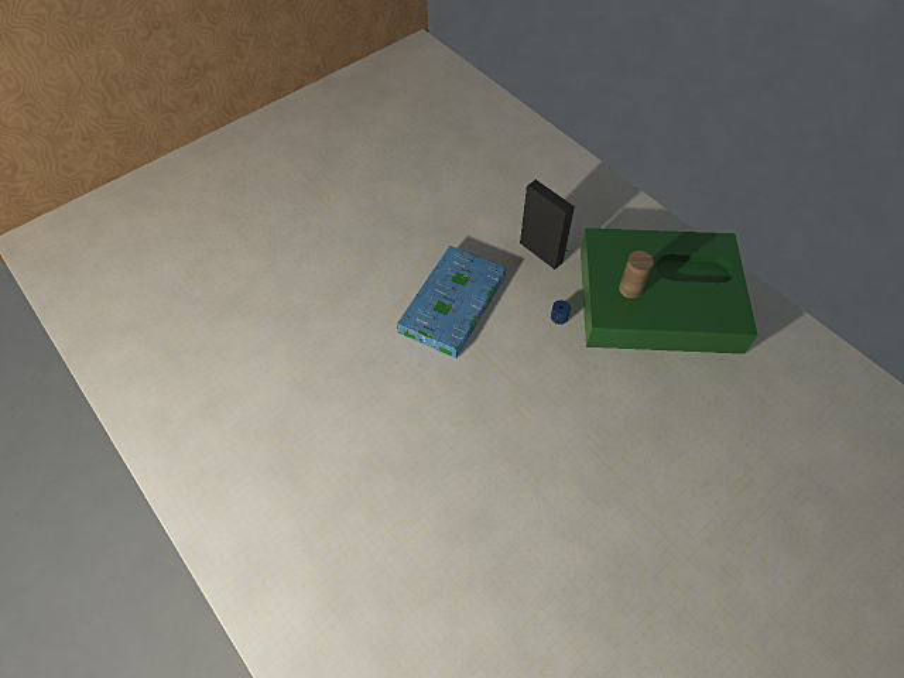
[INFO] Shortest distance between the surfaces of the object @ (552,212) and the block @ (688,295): 2.5 cm
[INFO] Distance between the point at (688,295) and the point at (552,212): 19.7 cm
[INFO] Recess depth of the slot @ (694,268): 1.3 cm
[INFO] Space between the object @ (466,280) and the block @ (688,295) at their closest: 10.3 cm
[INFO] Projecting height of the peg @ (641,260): 5.6 cm
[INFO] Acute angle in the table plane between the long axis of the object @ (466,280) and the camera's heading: 28 deg
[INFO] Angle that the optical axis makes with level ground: 58 deg
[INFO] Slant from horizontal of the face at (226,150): 0 deg
